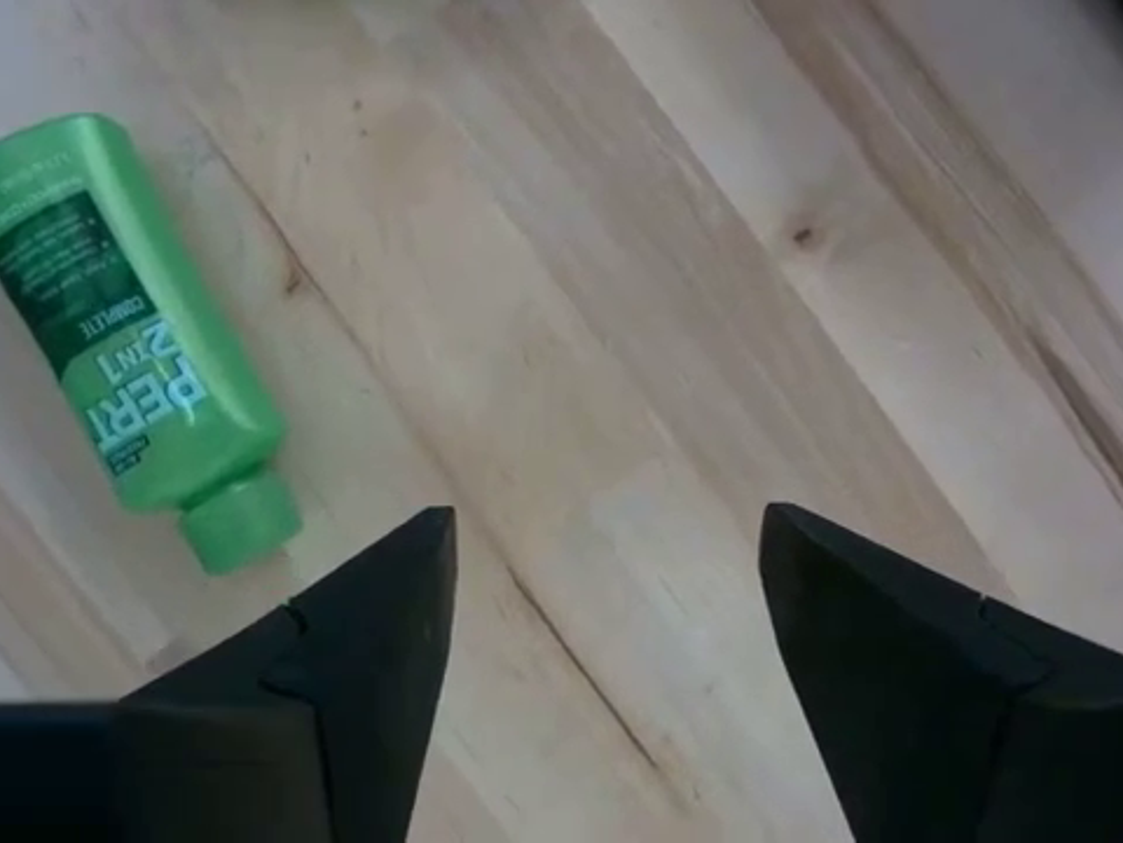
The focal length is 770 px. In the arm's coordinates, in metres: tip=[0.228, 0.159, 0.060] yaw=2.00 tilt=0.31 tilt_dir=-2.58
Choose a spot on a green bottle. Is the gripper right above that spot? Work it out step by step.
Green bottle: at (54, 202)
Where the gripper would land: (610, 481)
Error right in the image ≈ -0.111 m
Error up in the image ≈ 0.058 m
Image right, in the arm's axes = (cos(yaw), sin(yaw)) = (cos(2.00), sin(2.00)) = (-0.416, 0.909)
Image up, in the arm's axes = (-sin(yaw), cos(yaw)) = (-0.909, -0.416)
Move = error right × image right + error up × image up = -0.111 × (-0.416, 0.909) + 0.058 × (-0.909, -0.416) = (-0.007, -0.125) m
New position = tip + move = (0.228, 0.159) + (-0.007, -0.125) = (0.221, 0.034) m
Distance to move = √((-0.007)² + (-0.125)²) = 0.125 m
Lined up (within 0.02 m)? 0.125 ≥ 0.02, so no
